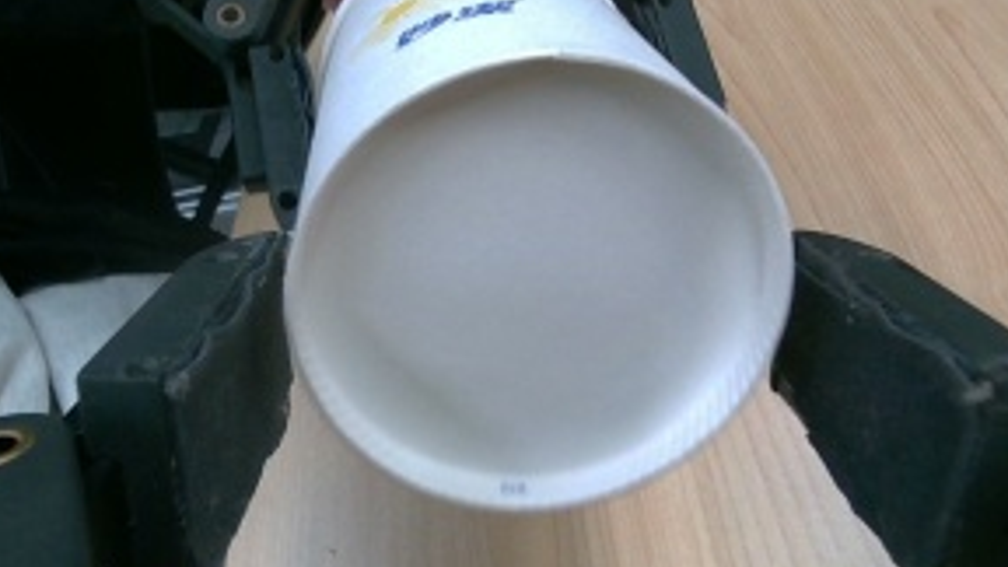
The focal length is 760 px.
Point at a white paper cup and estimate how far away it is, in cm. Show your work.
Position in the image: (540, 260)
Edge pixels: (327, 409), (675, 69)
Apparent size = √((675 − 327)² + (409 − 69)²) = 487 px
True size ≈ 5.2 cm
Distance = focal length × true size ÷ apparent size = 760 × 5.2 ÷ 487 = 8.1 cm
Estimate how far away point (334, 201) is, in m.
0.077
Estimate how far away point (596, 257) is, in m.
0.081
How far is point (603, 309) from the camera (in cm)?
8.3
